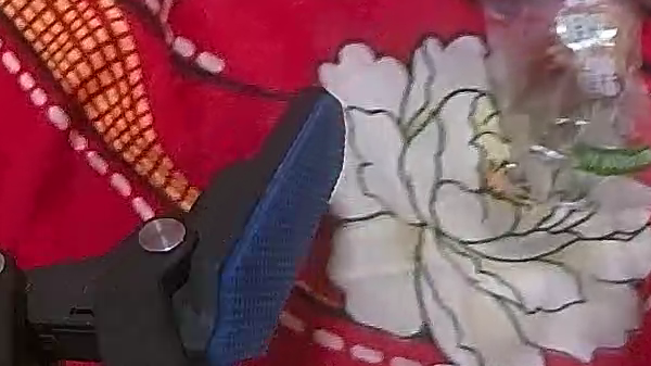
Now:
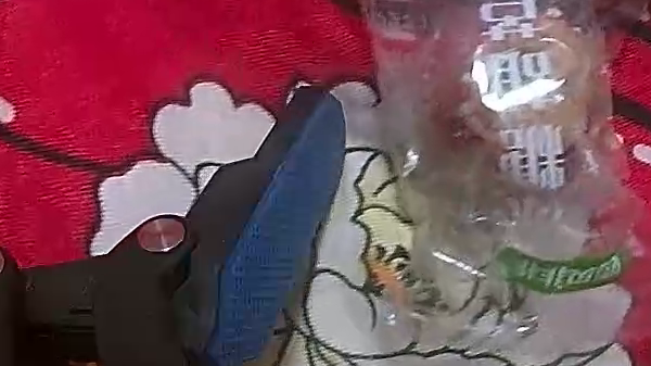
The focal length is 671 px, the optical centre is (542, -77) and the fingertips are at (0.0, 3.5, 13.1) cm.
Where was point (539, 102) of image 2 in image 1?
[601, 44]
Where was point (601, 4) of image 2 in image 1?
out of view
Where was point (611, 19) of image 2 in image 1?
[637, 3]
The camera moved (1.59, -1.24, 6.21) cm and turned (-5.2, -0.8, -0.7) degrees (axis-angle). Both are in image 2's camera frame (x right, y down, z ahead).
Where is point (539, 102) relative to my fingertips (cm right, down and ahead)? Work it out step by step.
Match in image 1: (601, 44)
Lens distortion: small
Corrected for the turn = (601, 44) rotated by (5.2, 0.8, 0.7) degrees = (609, -17)
Shift in y = -17 - 102 = -119 px
Pixels from centre = -17 - (-77) = 60 px
Depth = (focal length * move down - pixels from centre * move ahead) / shift = (671 * (-1.24) - 60 * 6.21) / (-119) = (-832.04 - 372.6) / (-119) = -1204.64 / (-119) = 10.1 cm
Right of the camera = (x - centre x) * depth / focal length = (539 - 542) * 10.1 / 671 = 0.0 cm
Down from the camera = (y - centre y) * depth / focal length = (102 - (-77)) * 10.1 / 671 = 2.7 cm
From the fingertips = (right, down, depth) - fingertips = (0.0, 2.7, 10.1) - (0.0, 3.5, 13.1) = (0.0, -0.8, -3.0) cm
Between the fingers? maybe
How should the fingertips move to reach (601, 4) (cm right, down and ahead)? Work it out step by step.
Match in image 1: out of view, so can't triangulate
Estimated depth: about 12.4 cm
Right of the camera = (x - centre x) * depth / focal length = (601 - 542) * 12.4 / 671 = 1.1 cm
Down from the camera = (y - centre y) * depth / focal length = (4 - (-77)) * 12.4 / 671 = 1.5 cm
From the fingertips = (right, down, depth) - fingertips = (1.1, 1.5, 12.4) - (0.0, 3.5, 13.1) = (1.1, -2.0, -0.7) cm
Between the fingers? no
